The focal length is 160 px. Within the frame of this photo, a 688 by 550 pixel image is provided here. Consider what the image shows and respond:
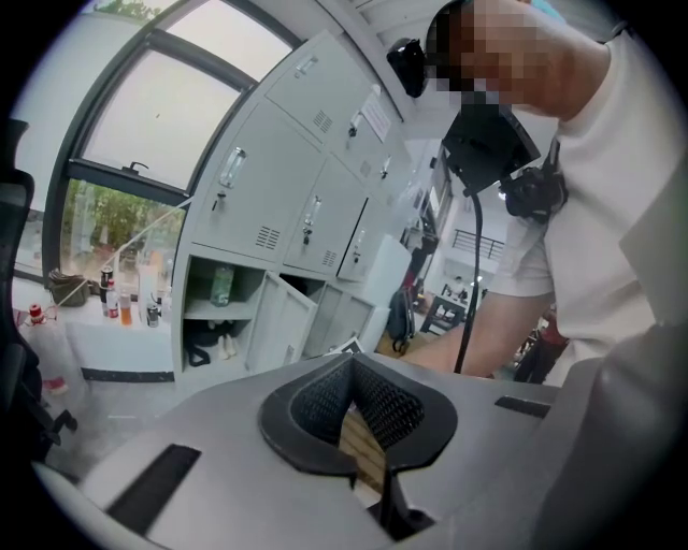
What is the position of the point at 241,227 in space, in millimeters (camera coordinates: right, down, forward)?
(-309, -133, 410)

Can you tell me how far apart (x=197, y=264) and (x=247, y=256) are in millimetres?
410

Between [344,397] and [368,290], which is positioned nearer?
[344,397]

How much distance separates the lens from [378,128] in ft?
2.089

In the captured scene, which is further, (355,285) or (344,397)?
(355,285)

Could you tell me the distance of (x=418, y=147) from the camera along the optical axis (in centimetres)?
180.1

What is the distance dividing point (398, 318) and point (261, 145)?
134.8 cm

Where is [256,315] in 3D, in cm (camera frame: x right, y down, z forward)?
(-33.7, 15.4, 53.8)

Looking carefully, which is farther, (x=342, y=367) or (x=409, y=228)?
(x=409, y=228)

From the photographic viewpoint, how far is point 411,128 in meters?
1.391

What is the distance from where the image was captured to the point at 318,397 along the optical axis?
7.1 centimetres

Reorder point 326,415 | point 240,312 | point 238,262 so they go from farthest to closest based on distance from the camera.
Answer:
point 240,312, point 238,262, point 326,415

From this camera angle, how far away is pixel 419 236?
176.1 centimetres

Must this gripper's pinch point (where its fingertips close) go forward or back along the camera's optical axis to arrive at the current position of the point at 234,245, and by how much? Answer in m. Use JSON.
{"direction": "forward", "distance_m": 0.303}

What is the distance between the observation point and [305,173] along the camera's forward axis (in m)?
0.493

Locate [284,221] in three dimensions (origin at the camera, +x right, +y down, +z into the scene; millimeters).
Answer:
(-213, -171, 505)

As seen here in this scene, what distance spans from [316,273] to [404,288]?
0.928m

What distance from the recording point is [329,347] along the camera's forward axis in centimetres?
74.8

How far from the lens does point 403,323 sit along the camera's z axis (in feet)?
4.181

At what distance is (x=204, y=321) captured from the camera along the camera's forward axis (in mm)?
528

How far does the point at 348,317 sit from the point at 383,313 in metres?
0.609

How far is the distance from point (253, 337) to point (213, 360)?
0.622 feet

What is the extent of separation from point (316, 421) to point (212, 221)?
492 millimetres

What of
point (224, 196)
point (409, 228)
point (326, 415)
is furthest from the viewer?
point (409, 228)

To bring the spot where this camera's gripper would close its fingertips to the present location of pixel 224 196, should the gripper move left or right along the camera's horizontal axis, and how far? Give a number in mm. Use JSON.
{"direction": "left", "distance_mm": 330}

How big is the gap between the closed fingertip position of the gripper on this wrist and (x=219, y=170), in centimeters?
50.4

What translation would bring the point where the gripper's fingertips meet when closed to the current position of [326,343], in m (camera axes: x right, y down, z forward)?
(-0.118, 0.290, 0.647)
